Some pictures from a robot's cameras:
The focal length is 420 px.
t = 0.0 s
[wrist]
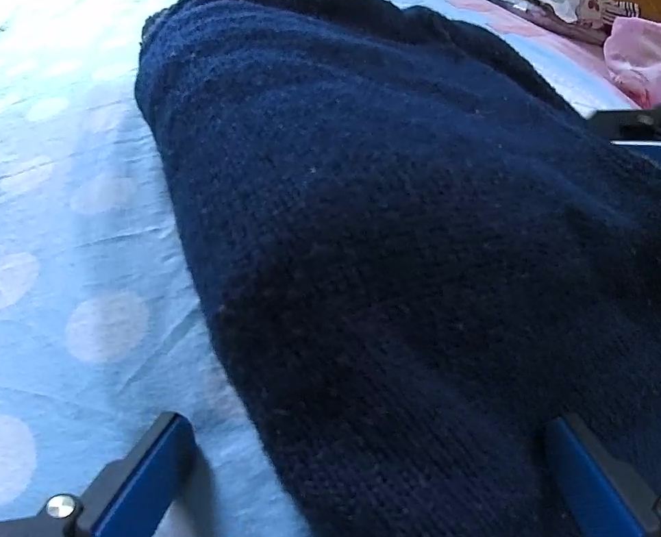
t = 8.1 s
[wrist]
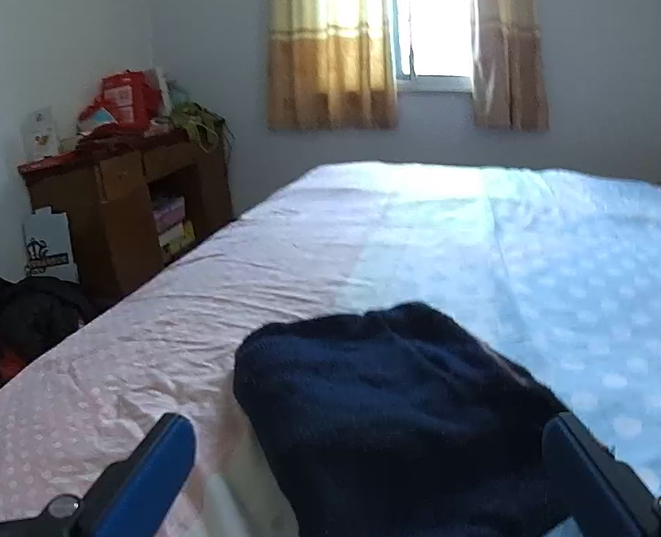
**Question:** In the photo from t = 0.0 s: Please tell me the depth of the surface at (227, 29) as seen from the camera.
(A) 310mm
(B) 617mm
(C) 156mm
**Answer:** C

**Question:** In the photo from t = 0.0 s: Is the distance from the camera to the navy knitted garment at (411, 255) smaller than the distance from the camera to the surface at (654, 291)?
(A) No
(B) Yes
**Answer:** B

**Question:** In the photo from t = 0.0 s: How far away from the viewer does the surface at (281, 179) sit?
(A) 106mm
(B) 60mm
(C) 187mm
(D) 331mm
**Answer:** A

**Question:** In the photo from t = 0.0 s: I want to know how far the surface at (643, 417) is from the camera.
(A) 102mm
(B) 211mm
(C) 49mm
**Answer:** A

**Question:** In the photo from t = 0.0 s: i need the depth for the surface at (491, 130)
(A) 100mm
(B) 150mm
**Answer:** B

